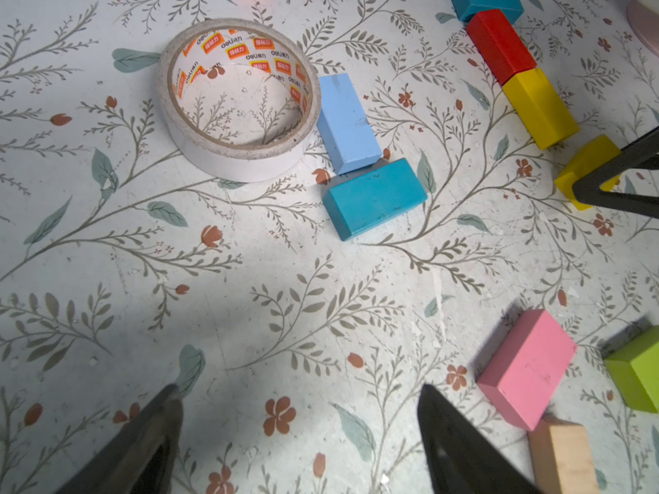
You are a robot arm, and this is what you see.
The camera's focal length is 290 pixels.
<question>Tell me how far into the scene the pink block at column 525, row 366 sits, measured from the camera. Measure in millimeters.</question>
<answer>163 millimeters.</answer>
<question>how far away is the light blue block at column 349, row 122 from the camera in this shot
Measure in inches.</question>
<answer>7 inches.</answer>
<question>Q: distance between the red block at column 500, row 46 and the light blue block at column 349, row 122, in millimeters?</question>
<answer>166 millimeters.</answer>
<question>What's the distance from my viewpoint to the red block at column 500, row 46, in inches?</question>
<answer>9 inches.</answer>
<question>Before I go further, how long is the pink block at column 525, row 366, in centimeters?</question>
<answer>6 centimeters.</answer>
